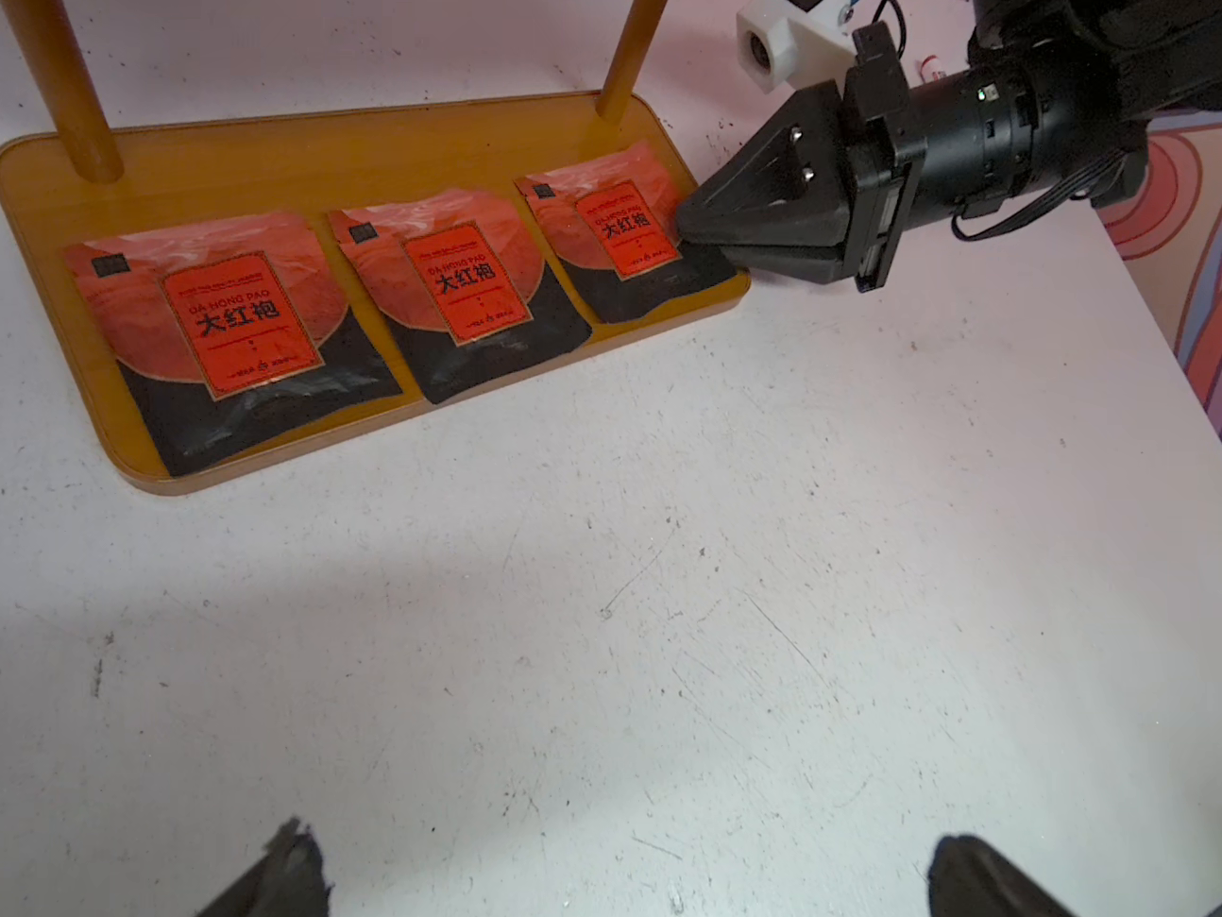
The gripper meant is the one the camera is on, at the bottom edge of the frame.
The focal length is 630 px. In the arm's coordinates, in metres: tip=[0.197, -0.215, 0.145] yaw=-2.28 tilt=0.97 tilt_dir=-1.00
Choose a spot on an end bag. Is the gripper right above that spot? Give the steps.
End bag: pixel (625, 232)
Spot straight below the gripper: (467, 852)
Error right in the picture ≈ 0.048 m
Error up in the picture ≈ 0.260 m
Picture right, in the arm's axes = (cos(yaw), sin(yaw)) = (cos(-2.28), sin(-2.28)) = (-0.651, -0.759)
Picture up, in the arm's axes = (-sin(yaw), cos(yaw)) = (0.759, -0.651)
Move = error right · picture right + error up · picture up = 0.048 · (-0.651, -0.759) + 0.260 · (0.759, -0.651) = (0.166, -0.206) m
Target = tip + move = (0.197, -0.215) + (0.166, -0.206) = (0.363, -0.421) m
Length of the move = √(0.166² + (-0.206)²) = 0.265 m
Lined up (within 0.02 m)? 0.265 ≥ 0.02, so no
